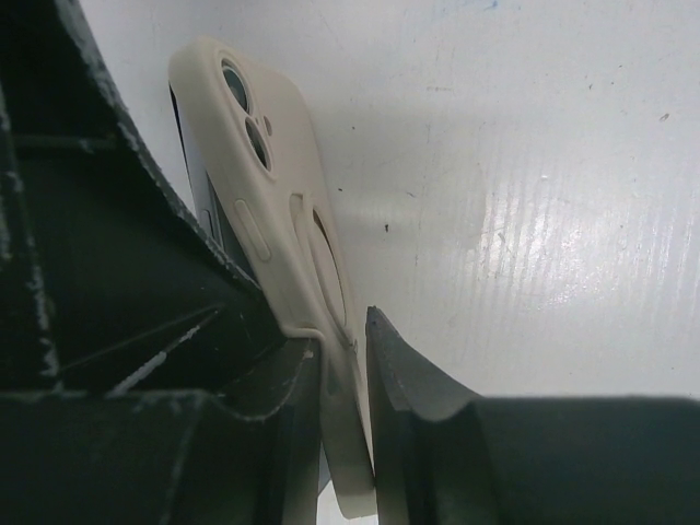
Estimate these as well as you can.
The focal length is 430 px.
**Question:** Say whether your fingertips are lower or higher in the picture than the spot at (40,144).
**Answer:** The fingertips are lower in the picture.

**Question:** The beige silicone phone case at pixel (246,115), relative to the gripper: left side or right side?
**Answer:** For the beige silicone phone case at pixel (246,115), it's left.

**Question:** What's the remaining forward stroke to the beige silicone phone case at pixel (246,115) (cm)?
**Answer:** Still 2.7cm.

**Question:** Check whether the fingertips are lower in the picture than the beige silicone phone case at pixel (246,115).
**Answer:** Yes.

